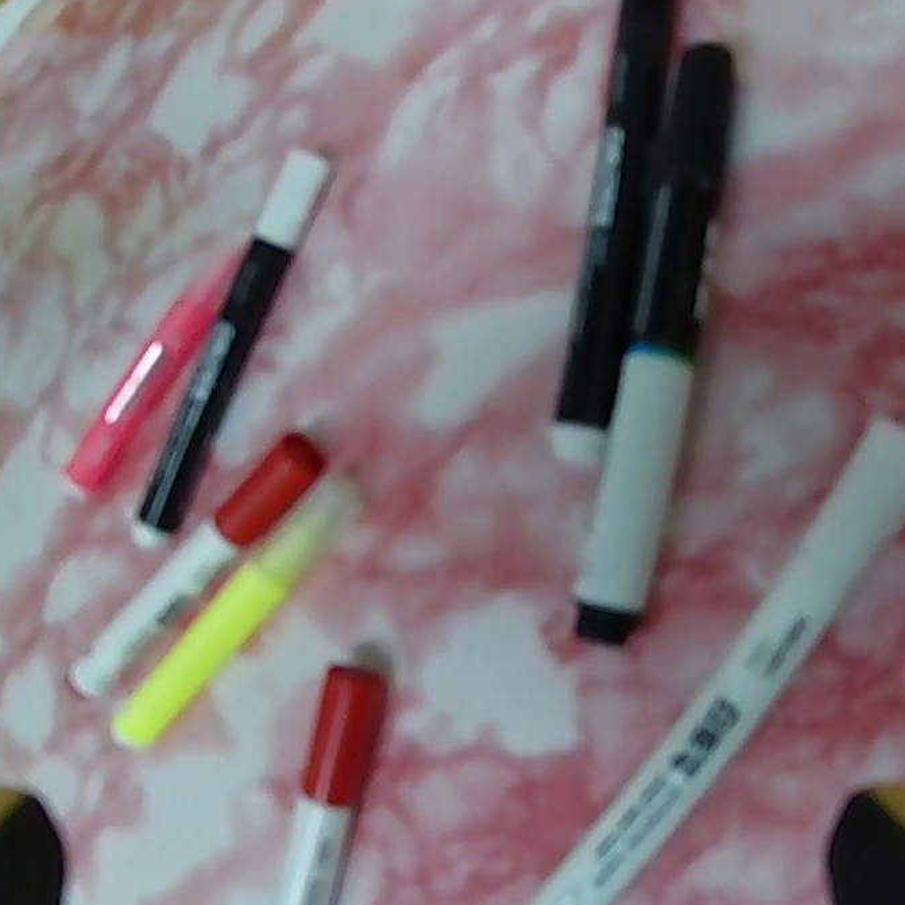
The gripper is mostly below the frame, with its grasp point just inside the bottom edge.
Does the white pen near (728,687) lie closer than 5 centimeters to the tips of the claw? No
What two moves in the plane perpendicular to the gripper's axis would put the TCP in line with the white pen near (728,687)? 5.4 centimeters to the right, 3.9 centimeters down
